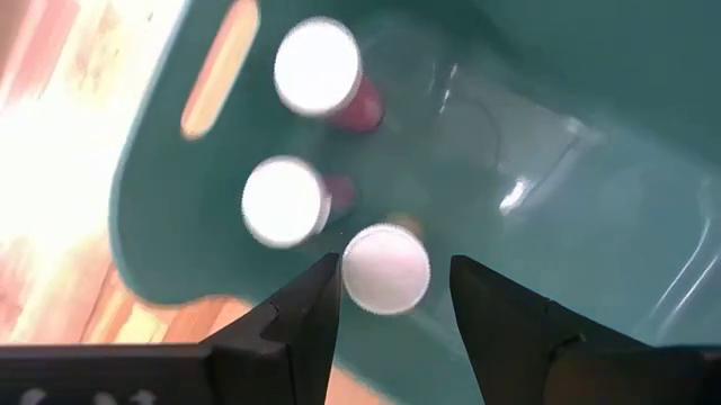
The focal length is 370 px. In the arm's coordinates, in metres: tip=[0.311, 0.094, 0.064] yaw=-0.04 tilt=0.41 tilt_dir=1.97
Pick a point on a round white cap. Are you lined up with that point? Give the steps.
Round white cap: at (386, 264)
Going straight down, the gripper lands at: (397, 269)
Offset right in the image ≈ -0.003 m
Offset up in the image ≈ 0.003 m
Image right, in the arm's axes = (cos(yaw), sin(yaw)) = (cos(-0.04), sin(-0.04)) = (0.999, -0.040)
Image up, in the arm's axes = (-sin(yaw), cos(yaw)) = (0.040, 0.999)
Move = offset right × image right + offset up × image up = -0.003 × (0.999, -0.040) + 0.003 × (0.040, 0.999) = (-0.003, 0.003) m
Target = tip + move = (0.311, 0.094) + (-0.003, 0.003) = (0.308, 0.097) m
Length of the move = √((-0.003)² + 0.003²) = 0.004 m
Lined up (within 0.02 m)? 0.004 < 0.02, so yes
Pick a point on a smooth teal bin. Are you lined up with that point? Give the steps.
Smooth teal bin: at (542, 150)
Going straight down, the gripper lands at: (397, 269)
Offset right in the image ≈ 0.056 m
Offset up in the image ≈ 0.044 m
Image right, in the arm's axes = (cos(yaw), sin(yaw)) = (cos(-0.04), sin(-0.04)) = (0.999, -0.040)
Image up, in the arm's axes = (-sin(yaw), cos(yaw)) = (0.040, 0.999)
Move = offset right × image right + offset up × image up = 0.056 × (0.999, -0.040) + 0.044 × (0.040, 0.999) = (0.058, 0.042) m
Target = tip + move = (0.311, 0.094) + (0.058, 0.042) = (0.369, 0.136) m
Length of the move = √(0.058² + 0.042²) = 0.072 m
Lined up (within 0.02 m)? 0.072 ≥ 0.02, so no
